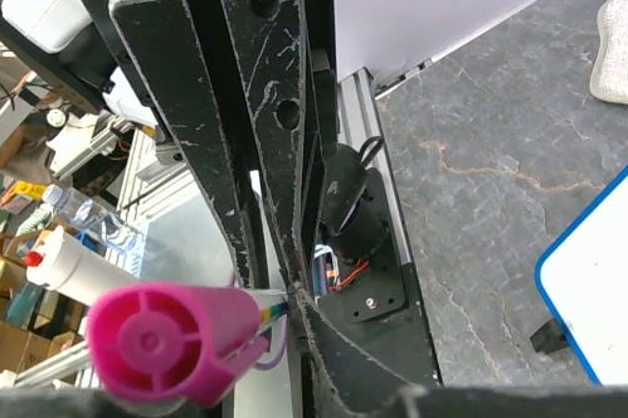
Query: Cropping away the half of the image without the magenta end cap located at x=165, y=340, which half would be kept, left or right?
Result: left
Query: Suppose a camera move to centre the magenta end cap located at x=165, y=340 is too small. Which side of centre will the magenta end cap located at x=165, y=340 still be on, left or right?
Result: left
